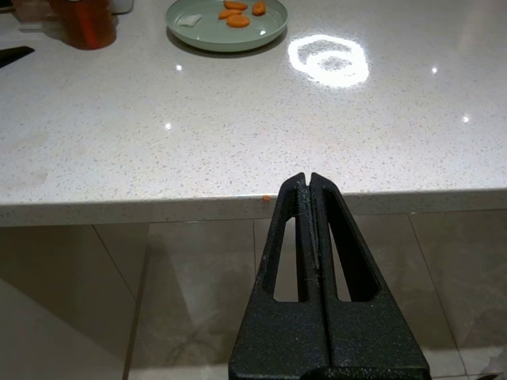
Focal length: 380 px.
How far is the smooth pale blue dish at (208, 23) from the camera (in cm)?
59.8
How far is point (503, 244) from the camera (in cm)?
139.7
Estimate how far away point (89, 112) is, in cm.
46.5
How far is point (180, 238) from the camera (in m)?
1.369
